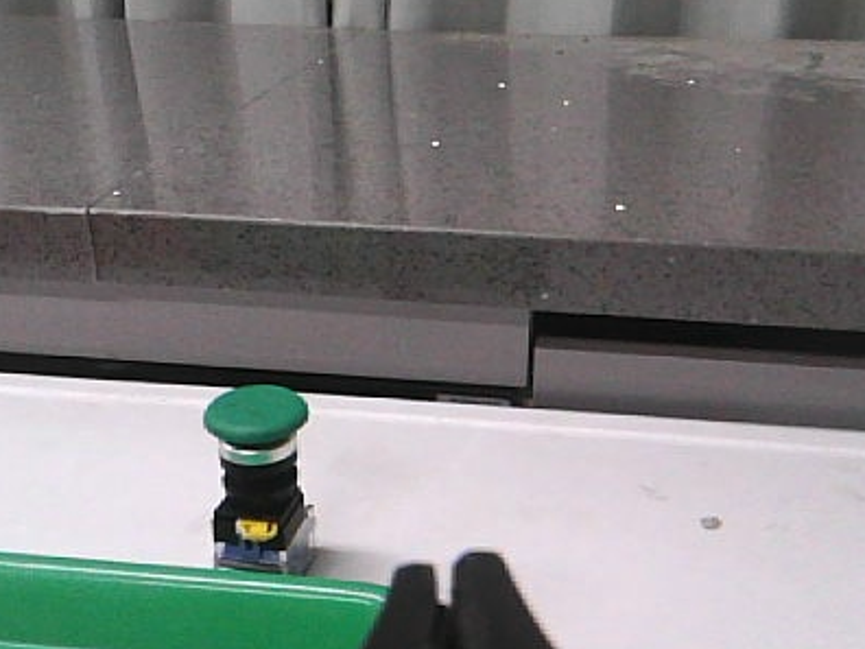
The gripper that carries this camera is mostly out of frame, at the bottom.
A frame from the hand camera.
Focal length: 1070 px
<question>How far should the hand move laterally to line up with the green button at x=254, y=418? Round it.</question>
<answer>Left: 7 cm</answer>
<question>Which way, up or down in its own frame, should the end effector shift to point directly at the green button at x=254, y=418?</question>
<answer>Down</answer>
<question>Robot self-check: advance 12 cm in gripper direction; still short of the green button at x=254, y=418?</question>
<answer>Yes</answer>
